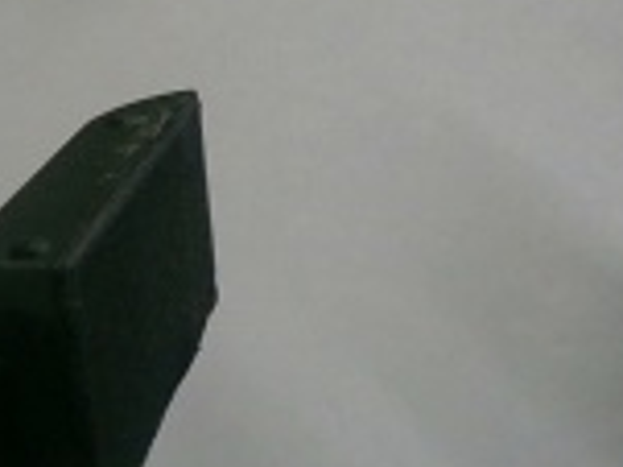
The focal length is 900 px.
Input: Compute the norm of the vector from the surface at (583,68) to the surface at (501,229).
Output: about 3.5 cm
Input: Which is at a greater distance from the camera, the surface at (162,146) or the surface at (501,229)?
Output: the surface at (501,229)
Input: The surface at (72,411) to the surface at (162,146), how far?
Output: about 2.8 cm
